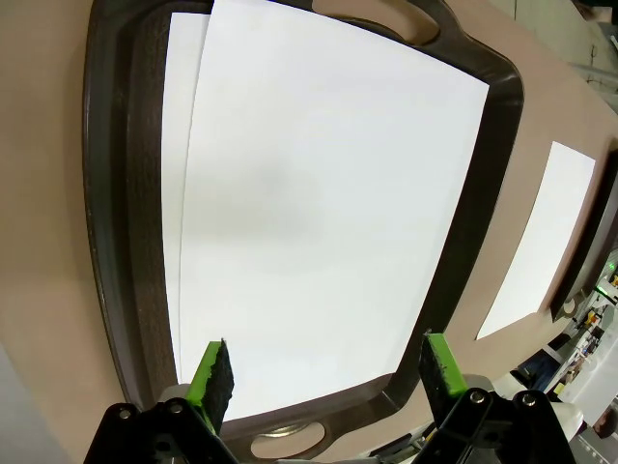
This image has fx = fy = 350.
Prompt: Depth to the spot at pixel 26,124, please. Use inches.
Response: Roughly 4.6 in

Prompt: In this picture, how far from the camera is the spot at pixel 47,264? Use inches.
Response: Roughly 5.9 in

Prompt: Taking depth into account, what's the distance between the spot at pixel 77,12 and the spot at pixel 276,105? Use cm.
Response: Roughly 11.6 cm

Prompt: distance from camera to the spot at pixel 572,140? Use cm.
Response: Roughly 35.8 cm

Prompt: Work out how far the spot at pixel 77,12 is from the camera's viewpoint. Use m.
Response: Roughly 0.104 m

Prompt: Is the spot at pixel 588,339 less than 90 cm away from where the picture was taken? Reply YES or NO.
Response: NO

